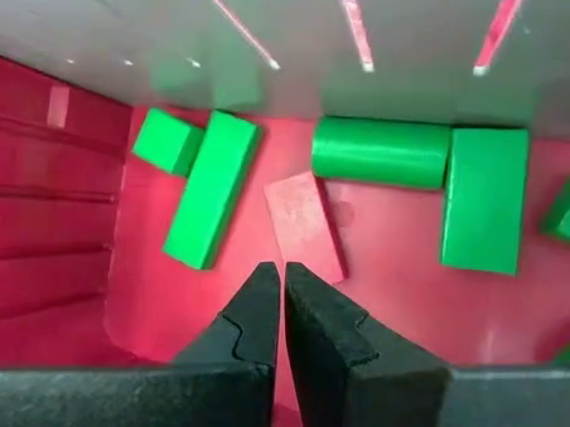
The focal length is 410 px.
- What's the range from the camera to the wider green block at column 484, row 198? Tell me briefly.
- 19.0 cm from the camera.
- The long green block at column 211, row 187 and the point at column 131, row 68: which one is nearer to the camera? Tell me briefly.
- Going with the point at column 131, row 68.
- Pick the nearer of the red block at column 304, row 224 and the point at column 141, row 281. Tell me briefly.
- The red block at column 304, row 224, it seems.
- In this photo, does the point at column 434, row 216 lie less than 10 cm from the point the shot was taken from?
- no
- Report the depth value at the point at column 111, row 86. Tell me briefly.
- The point at column 111, row 86 sits about 22.4 cm away.
- please estimate depth for the point at column 32, row 292
Tell me briefly.
- 22.0 cm from the camera.
- What's the z-distance of the point at column 411, row 295 from the camera? Tell me briefly.
- Around 22.3 cm.
- Check: the point at column 341, row 265 nearer than 38 cm to camera?
- yes
